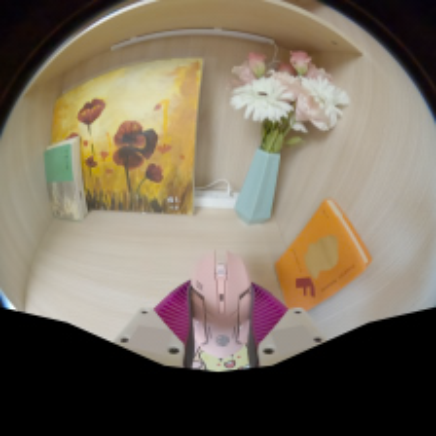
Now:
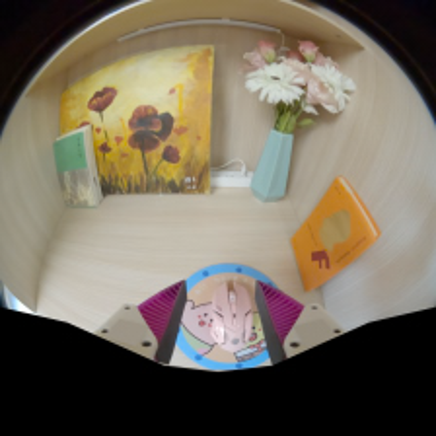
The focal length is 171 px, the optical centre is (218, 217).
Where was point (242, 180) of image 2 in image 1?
[226, 201]
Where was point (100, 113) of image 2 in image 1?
[88, 126]
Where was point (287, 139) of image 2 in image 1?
[273, 158]
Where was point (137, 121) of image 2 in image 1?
[122, 137]
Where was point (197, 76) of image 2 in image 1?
[183, 92]
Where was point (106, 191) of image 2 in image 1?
[90, 206]
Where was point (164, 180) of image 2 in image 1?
[147, 199]
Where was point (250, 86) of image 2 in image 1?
[234, 103]
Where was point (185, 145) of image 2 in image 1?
[168, 163]
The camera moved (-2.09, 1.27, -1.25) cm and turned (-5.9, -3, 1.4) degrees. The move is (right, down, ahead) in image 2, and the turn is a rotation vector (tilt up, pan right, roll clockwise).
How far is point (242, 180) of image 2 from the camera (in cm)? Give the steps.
Match in image 1: (226, 201)
Lens distortion: small
Without the rotation = (226, 201) rotated by (5.9, 3, -1.4) degrees = (235, 183)
Disparity in x = 235 − 242 = -7 px, too small to triangulate
Depth by eye ≈ 48.2 cm
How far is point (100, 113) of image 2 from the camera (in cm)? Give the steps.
Match in image 1: (88, 126)
Lens distortion: too large to triangulate
Depth by eye ≈ 29.3 cm
